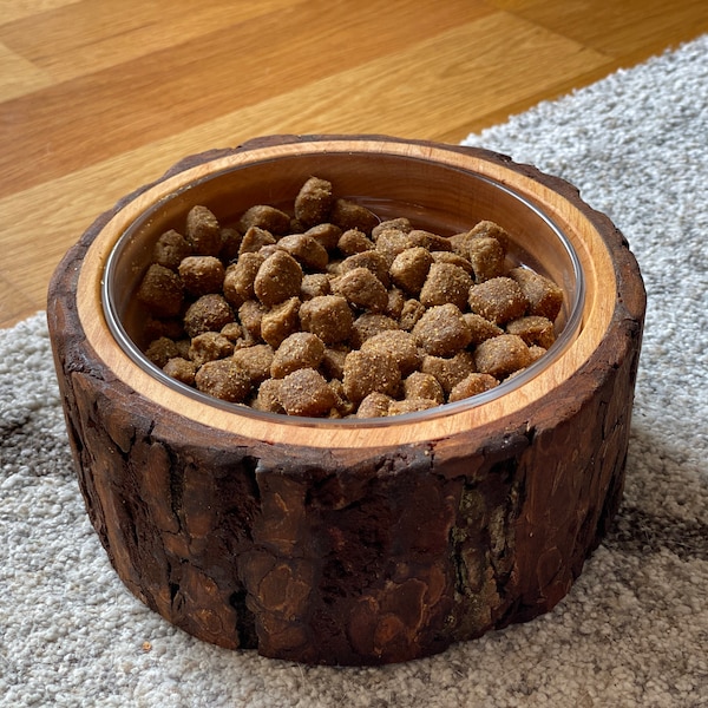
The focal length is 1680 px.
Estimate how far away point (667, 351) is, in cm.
70.3
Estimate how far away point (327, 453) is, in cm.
52.0
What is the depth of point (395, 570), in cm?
54.1
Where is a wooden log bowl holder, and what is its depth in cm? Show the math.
Location: (354, 480)
Opposite edges: (76, 457), (633, 395)
Span in pixels = √((633 − 76)² + (457 − 395)²) = 560 px
Real span ≈ 18.4 cm
Depth = focal length × real span / span in pixels = 1680 × 18.4 / 560 = 55.2 cm
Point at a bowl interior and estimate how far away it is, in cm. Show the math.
Location: (374, 191)
Opposite edges: (119, 237), (558, 230)
Span in pixels = √((558 − 119)² + (237 − 230)²) = 439 px
Real span ≈ 16.7 cm
Depth = focal length × real span / span in pixels = 1680 × 16.7 / 439 = 63.9 cm
